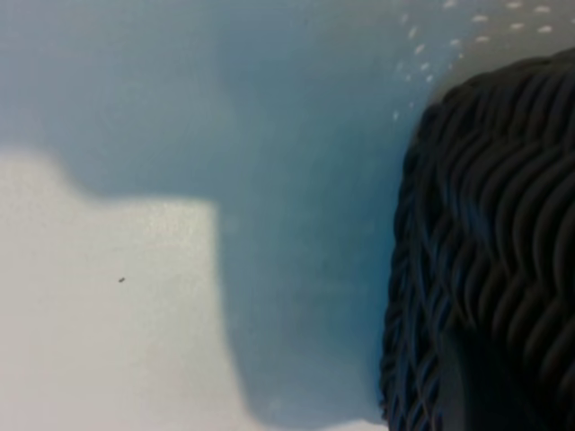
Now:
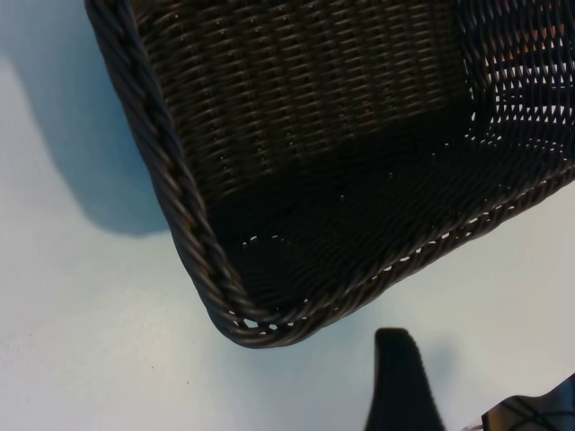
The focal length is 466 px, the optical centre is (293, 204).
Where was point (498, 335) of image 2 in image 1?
out of view
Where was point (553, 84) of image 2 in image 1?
out of view
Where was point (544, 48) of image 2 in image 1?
out of view
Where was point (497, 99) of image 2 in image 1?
out of view
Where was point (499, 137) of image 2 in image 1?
out of view
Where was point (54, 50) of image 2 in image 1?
[247, 187]
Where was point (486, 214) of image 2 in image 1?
out of view
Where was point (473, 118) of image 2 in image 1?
out of view
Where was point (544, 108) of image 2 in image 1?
out of view
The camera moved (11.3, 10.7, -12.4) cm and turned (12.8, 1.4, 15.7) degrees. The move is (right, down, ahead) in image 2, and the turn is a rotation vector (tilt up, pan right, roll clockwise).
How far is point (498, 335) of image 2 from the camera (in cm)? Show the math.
Same point in image 1: out of view, so can't triangulate
Depth by eye ≈ 44.6 cm
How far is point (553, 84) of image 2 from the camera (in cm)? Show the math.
Same point in image 1: out of view, so can't triangulate
Depth by eye ≈ 35.4 cm
